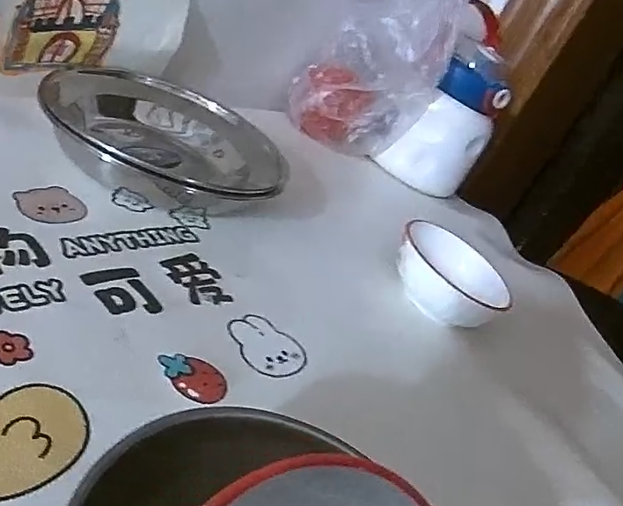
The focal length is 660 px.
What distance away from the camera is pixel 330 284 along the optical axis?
1.307 ft

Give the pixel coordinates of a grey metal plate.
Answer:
(188,450)

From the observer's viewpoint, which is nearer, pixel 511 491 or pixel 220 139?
pixel 511 491

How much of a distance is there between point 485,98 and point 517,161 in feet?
0.725

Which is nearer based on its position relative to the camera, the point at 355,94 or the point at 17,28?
the point at 17,28

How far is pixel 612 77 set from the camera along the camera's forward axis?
2.644 feet

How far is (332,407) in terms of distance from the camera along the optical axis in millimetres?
303

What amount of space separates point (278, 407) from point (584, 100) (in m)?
0.707

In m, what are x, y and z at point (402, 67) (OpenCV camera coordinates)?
(0.082, -0.163, 0.553)

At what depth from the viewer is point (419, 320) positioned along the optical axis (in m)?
0.420

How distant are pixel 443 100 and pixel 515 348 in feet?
0.798

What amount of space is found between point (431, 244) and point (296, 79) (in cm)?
23.0

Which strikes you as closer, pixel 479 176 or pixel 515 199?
pixel 479 176

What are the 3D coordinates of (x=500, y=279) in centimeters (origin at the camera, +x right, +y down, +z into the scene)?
(13.6, 1.4, 46.1)

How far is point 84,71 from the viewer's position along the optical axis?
0.410 m

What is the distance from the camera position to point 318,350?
1.097 feet

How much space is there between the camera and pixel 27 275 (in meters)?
0.269

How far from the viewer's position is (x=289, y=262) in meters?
0.395
